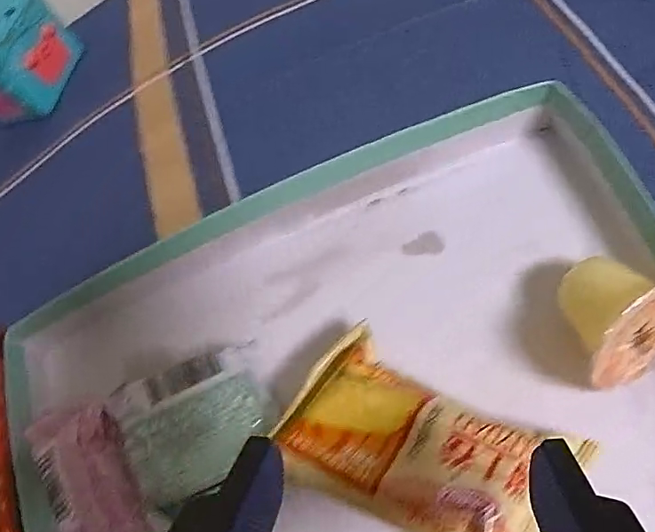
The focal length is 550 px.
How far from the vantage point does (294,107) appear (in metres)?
0.28

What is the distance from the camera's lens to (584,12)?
257 millimetres

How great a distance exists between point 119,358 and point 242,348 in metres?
0.07

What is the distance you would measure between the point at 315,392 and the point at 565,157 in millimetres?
148

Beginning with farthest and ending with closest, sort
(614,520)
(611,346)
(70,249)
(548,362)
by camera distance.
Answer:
(70,249) > (548,362) > (611,346) > (614,520)

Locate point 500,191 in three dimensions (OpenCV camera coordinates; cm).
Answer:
(7.5, -3.3, 22.8)

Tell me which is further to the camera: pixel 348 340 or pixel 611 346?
pixel 348 340

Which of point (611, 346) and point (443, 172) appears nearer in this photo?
point (611, 346)

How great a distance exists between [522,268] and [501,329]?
2.7 cm

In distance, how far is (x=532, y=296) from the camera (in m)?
0.21

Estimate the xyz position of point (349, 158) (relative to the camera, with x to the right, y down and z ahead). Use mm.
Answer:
(9, -45, 228)

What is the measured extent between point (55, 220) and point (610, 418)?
0.32 m

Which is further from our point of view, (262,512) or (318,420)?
(318,420)

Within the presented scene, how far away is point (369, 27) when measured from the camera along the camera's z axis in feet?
0.96

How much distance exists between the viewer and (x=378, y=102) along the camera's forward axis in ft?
0.88

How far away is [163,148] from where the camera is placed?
301 millimetres

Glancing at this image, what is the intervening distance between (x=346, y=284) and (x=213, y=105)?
0.14m

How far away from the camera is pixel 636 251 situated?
19.1cm

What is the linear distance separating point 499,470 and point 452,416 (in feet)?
0.08

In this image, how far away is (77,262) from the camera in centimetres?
29.1

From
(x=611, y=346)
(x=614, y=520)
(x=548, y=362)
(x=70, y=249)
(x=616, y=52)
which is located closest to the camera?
(x=614, y=520)

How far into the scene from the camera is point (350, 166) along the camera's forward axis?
230mm

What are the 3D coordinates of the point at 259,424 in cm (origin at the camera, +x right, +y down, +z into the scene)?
(-2.6, 5.7, 19.4)
